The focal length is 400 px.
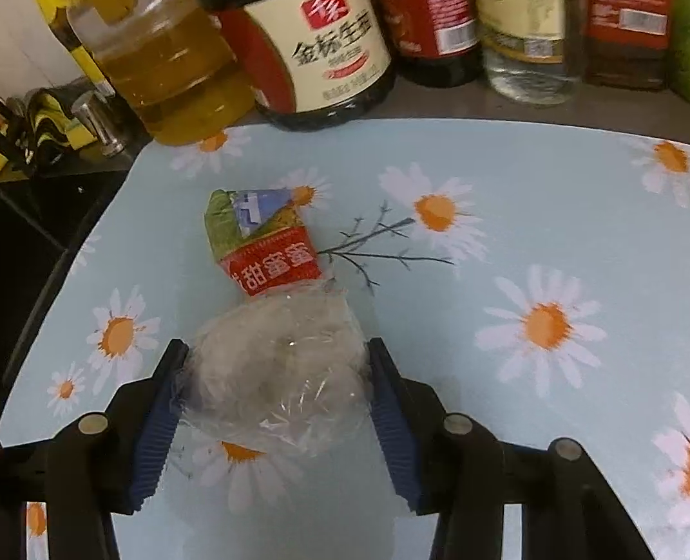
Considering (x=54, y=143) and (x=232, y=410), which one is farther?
(x=54, y=143)

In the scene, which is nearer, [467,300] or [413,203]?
[467,300]

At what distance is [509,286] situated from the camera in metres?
0.160

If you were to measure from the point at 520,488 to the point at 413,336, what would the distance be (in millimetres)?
93

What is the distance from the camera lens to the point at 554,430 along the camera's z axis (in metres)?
0.128

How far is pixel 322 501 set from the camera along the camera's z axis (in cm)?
13.8

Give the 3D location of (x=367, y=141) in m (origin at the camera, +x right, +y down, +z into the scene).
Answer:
(0.015, -0.080, 0.223)

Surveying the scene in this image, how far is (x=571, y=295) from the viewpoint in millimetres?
150

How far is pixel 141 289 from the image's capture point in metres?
0.215

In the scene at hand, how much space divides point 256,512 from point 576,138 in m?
0.242

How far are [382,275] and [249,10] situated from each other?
0.491 feet

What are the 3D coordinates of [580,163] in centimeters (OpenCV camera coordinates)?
(12.8, -5.7, 17.6)

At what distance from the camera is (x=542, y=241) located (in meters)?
0.165

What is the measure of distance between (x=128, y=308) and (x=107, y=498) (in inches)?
6.92

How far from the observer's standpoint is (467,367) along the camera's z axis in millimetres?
150

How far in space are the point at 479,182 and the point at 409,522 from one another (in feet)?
0.512

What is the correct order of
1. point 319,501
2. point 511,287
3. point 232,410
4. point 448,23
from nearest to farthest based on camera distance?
point 232,410, point 319,501, point 511,287, point 448,23

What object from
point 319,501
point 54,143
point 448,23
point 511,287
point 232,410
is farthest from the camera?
point 54,143

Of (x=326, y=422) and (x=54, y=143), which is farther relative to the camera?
(x=54, y=143)

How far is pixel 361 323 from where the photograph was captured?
171 millimetres

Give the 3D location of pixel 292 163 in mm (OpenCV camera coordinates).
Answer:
(-31, -71, 232)

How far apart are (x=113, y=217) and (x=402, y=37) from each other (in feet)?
0.789

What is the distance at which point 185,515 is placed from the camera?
0.474ft
